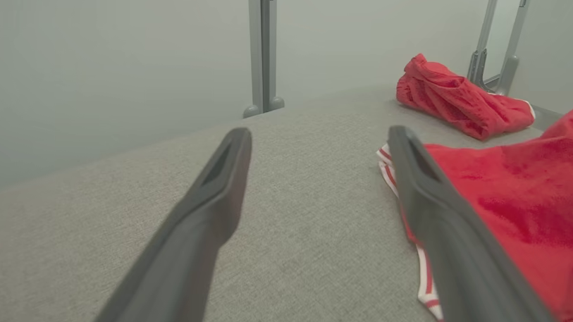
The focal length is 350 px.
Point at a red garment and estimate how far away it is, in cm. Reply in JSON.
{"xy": [486, 115], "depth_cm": 40.9}
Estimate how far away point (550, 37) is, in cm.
109.7
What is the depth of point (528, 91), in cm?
118.7
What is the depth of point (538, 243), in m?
0.233
